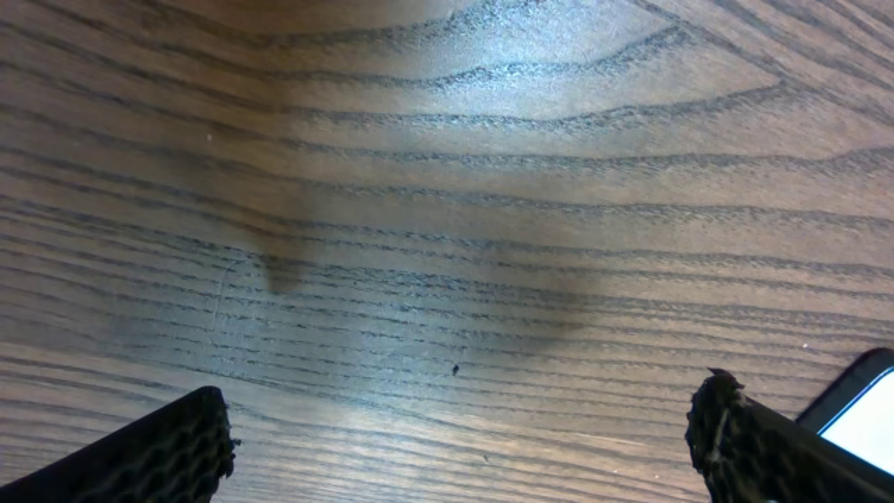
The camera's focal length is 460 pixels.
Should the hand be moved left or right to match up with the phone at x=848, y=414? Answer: I'd say right.
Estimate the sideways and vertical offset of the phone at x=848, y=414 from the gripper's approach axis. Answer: The gripper should go 142 millimetres to the right and 49 millimetres down.
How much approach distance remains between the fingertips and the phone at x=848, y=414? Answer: About 47 millimetres.
